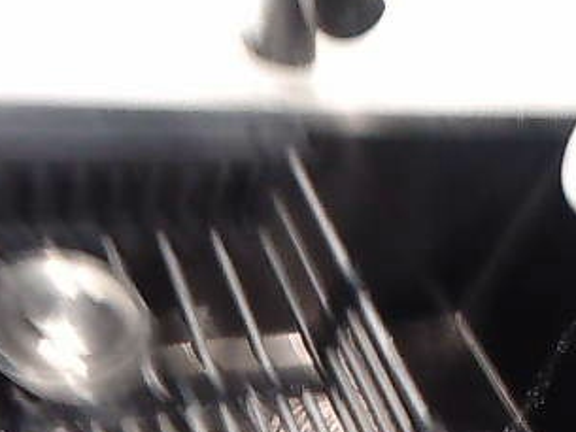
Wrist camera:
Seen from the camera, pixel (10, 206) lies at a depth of 45.3 cm.
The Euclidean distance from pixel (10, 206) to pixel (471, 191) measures 32.0 cm.
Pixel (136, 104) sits 46.4 cm from the camera.
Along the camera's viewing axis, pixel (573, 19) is 72.5 cm out.
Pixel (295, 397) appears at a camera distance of 44.6 cm.
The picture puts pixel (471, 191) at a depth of 61.4 cm.
